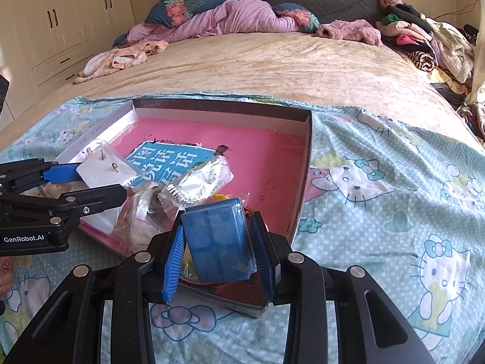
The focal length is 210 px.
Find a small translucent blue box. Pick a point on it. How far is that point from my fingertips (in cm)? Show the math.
Where the fingertips would meet: pixel (221, 223), depth ≈ 12.9 cm
Small translucent blue box: pixel (216, 230), depth ≈ 10.7 cm
Ahead = object depth − fingertip depth = 10.7 − 12.9 = -2.2 cm
Right of the fingertips ≈ -0.3 cm
Down from the fingertips ≈ -0.2 cm
Straight-line distance = √(ahead² + right² + down²) = √((-2.2)² + (-0.3)² + (-0.2)²) = 2.2 cm
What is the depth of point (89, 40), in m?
1.775
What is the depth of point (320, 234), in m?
0.152
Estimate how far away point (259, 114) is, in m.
0.270
